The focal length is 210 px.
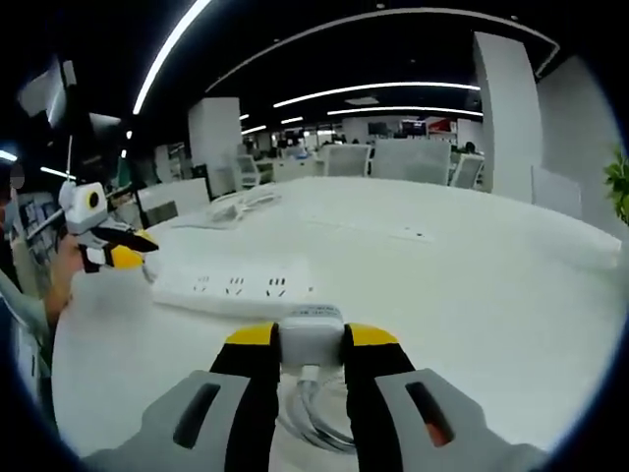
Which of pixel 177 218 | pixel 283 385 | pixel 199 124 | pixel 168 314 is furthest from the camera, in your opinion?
pixel 199 124

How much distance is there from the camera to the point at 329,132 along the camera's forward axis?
4.61m

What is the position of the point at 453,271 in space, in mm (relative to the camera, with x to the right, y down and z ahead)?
(190, 49, 233)

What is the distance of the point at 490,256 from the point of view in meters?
0.25

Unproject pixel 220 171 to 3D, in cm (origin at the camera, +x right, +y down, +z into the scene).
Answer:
(-205.2, -141.4, 415.1)

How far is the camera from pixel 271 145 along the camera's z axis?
485.3 cm

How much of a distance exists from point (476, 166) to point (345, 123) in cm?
391.7

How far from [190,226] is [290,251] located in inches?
13.74

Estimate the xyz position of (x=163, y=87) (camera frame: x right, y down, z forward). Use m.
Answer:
(-2.927, -2.904, 2.470)

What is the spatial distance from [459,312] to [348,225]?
0.28m

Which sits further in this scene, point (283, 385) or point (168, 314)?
point (168, 314)

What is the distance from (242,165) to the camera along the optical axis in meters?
3.31

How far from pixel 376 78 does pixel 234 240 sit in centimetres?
460.9

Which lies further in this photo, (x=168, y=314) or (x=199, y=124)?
(x=199, y=124)

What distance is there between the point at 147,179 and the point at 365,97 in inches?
219.92

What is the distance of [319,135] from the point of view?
184.37 inches

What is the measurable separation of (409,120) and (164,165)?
596.9 cm

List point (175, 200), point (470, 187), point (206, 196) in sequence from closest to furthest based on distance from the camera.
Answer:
point (470, 187) < point (175, 200) < point (206, 196)

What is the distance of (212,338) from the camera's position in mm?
171

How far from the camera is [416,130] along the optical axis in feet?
12.53

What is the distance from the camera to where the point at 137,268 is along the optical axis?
0.990 feet

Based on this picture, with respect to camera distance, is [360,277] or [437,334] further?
[360,277]

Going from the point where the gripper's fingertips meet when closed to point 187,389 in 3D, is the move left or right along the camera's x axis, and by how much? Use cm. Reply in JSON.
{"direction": "left", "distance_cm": 5.4}

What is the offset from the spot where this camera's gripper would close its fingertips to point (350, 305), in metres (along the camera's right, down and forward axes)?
(0.028, 0.018, 0.081)

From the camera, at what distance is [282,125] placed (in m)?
4.75

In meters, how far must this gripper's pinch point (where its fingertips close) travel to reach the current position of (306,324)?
0.04

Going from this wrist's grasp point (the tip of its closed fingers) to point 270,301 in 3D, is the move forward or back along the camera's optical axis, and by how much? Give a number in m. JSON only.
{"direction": "forward", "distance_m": 0.070}
